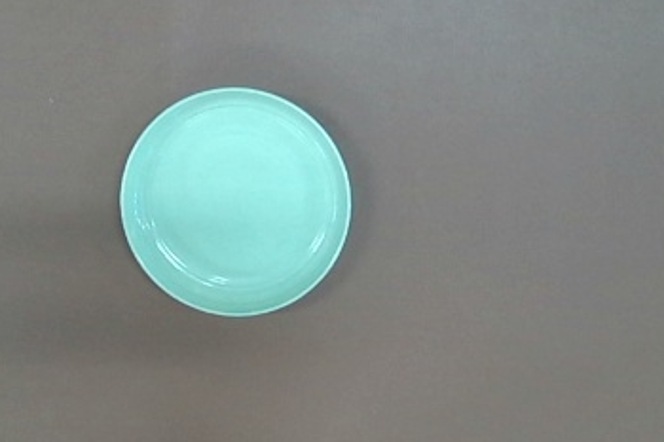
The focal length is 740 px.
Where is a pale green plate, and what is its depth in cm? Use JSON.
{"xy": [234, 200], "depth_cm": 65.0}
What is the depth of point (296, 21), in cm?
62.4
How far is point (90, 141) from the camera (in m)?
0.650
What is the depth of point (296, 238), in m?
0.654
